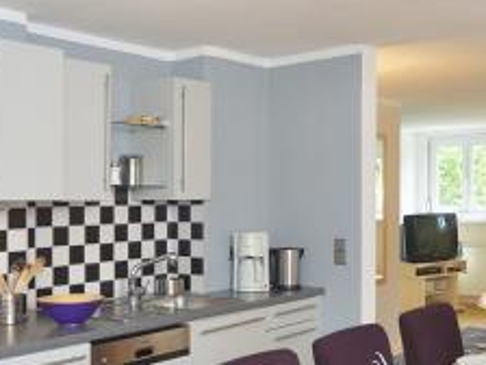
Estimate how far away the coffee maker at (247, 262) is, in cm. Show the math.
Endpoints: (250, 231), (250, 292)
True size ≈ 35.2 cm
Size in pixels = 292 − 231 = 61 px
Focal length ≈ 740 px
Distance = focal length × true size / size in pixels = 740 × 35.2 / 61 = 427.0 cm
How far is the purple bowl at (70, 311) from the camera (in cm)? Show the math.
Endpoints: (38, 304), (101, 303)
True size ≈ 27.3 cm
Size in pixels = √((101 − 38)² + (304 − 303)²) = 63 px
Distance = focal length × true size / size in pixels = 740 × 27.3 / 63 = 320.7 cm
